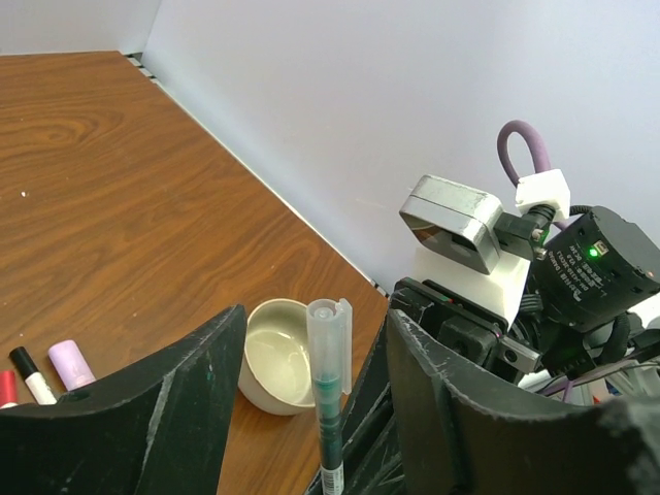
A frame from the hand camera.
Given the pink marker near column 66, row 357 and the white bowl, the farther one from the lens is the white bowl.
